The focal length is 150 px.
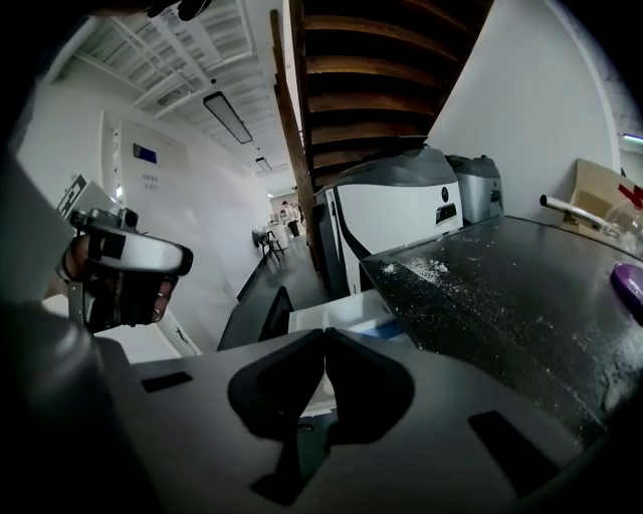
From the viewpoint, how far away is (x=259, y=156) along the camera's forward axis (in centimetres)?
320.1

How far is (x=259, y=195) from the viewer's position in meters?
4.026

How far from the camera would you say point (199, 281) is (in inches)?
50.45

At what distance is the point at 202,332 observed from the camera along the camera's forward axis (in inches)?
43.04

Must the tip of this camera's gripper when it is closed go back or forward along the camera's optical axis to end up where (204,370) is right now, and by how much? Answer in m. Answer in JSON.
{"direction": "back", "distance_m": 0.064}

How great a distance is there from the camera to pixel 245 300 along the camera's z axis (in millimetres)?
1908

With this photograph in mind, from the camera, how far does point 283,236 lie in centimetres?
385.2

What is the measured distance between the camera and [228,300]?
1.671 m

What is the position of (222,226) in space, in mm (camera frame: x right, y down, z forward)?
(-1499, -414, 1952)

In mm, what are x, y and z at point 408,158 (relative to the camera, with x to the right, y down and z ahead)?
(251, -293, 381)

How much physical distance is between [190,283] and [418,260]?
172.2cm

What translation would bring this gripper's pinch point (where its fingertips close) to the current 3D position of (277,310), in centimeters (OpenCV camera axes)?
(-6.4, 3.1, 10.7)

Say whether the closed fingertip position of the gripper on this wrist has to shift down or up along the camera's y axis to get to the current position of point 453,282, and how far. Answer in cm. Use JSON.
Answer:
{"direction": "up", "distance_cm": 2.0}

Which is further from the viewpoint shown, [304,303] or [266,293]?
[266,293]

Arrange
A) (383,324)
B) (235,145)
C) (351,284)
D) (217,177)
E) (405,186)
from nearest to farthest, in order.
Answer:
1. (383,324)
2. (405,186)
3. (351,284)
4. (217,177)
5. (235,145)

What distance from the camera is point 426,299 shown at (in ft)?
0.454

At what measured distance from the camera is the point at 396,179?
388mm

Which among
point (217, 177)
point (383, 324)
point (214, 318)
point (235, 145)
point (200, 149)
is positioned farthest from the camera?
point (235, 145)

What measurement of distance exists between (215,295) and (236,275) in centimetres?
59.7

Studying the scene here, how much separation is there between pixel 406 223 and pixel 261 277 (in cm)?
255.2

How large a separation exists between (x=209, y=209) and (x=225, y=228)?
0.399 metres

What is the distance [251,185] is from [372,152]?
3322mm

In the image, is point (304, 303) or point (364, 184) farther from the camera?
point (304, 303)

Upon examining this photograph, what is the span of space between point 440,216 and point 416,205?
11.2cm

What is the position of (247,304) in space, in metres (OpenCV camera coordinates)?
(-1.014, 0.654, 1.806)

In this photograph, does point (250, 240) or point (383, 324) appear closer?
point (383, 324)

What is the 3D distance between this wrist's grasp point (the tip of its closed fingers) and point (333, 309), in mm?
146
